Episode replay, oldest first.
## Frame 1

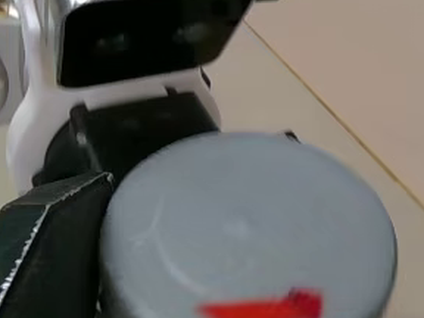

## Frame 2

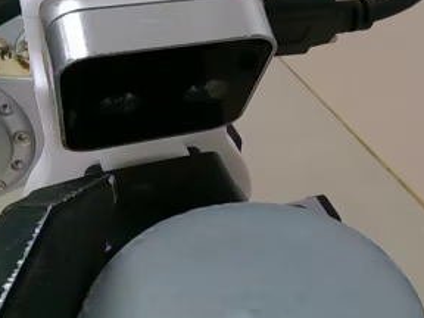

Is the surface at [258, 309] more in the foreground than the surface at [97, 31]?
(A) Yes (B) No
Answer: (A)
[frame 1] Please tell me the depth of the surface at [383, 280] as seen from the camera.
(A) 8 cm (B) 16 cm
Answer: (A)
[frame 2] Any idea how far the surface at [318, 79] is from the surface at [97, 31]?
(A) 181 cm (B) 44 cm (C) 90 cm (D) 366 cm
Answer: (B)
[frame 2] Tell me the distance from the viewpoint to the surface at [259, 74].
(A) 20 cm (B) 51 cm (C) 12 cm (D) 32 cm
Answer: (C)
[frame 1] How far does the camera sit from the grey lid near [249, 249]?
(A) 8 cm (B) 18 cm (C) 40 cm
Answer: (A)
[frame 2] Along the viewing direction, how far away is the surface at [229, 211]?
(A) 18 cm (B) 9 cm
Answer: (B)
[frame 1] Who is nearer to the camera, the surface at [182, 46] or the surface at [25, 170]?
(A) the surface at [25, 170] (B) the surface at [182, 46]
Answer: (B)
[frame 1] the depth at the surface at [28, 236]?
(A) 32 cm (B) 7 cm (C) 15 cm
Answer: (B)
